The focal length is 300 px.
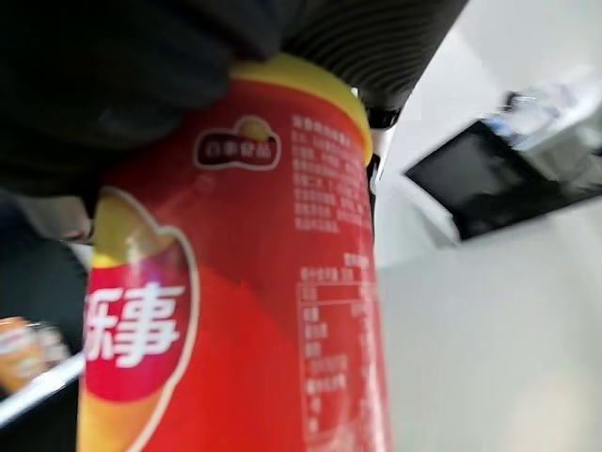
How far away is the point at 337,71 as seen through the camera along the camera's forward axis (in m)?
0.079

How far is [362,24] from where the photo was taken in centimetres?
6.6

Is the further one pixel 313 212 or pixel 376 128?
pixel 376 128

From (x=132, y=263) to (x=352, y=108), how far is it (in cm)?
6.3

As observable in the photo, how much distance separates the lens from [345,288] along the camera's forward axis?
0.208 feet

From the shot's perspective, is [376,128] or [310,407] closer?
[310,407]

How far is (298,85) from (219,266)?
0.043m

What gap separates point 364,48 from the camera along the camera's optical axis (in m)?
0.073

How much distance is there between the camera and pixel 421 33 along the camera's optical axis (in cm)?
7.0

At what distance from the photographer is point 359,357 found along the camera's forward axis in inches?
2.50

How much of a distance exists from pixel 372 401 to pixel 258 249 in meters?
0.045

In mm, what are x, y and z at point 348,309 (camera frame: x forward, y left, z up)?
(63, -13, -15)

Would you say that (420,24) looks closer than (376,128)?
Yes

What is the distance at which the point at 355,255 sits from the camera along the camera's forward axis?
0.072m

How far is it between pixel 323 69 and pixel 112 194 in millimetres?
56

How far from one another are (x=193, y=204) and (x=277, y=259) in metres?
0.019

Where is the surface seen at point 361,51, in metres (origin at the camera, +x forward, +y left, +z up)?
(0.074, -0.018, 0.047)

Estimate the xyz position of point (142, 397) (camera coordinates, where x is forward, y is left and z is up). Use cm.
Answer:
(5.3, 2.5, -2.8)

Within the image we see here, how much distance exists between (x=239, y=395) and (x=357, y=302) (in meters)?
0.033

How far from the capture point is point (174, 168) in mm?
59

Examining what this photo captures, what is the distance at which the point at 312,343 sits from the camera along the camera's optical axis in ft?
0.187
